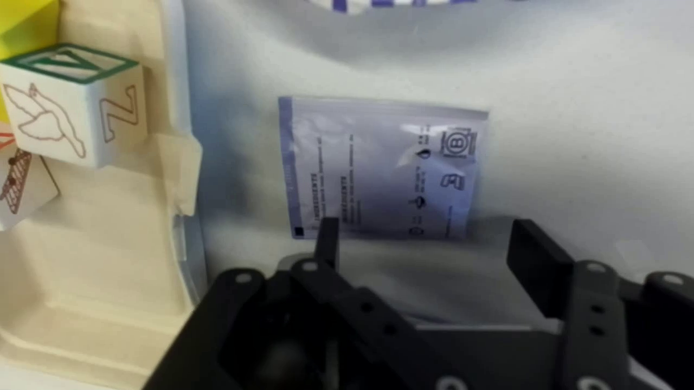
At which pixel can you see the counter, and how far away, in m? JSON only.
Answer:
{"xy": [591, 141], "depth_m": 0.143}

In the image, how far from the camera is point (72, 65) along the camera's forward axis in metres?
0.13

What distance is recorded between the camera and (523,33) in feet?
0.42

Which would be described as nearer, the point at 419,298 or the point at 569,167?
the point at 569,167

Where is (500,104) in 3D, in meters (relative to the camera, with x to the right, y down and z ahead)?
(0.053, -0.032, 0.140)

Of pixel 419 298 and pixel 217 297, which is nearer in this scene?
pixel 217 297

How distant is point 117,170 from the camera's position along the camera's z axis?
0.576ft

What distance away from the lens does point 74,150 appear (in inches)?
5.24

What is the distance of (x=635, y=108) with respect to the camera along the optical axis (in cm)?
13.4

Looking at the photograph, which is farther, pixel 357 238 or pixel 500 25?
pixel 357 238

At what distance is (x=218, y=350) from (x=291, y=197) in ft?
0.30

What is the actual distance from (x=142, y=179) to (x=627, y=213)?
0.663 feet

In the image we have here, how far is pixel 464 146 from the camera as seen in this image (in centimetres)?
15.0

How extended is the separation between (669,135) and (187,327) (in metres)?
0.16

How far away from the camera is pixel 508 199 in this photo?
16.1 centimetres

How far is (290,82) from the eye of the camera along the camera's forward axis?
5.78 inches

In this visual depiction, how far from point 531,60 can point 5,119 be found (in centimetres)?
20.3

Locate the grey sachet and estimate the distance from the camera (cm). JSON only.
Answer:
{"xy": [382, 168], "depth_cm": 15.8}

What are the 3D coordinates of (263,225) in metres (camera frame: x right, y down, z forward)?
(-0.040, 0.013, 0.186)
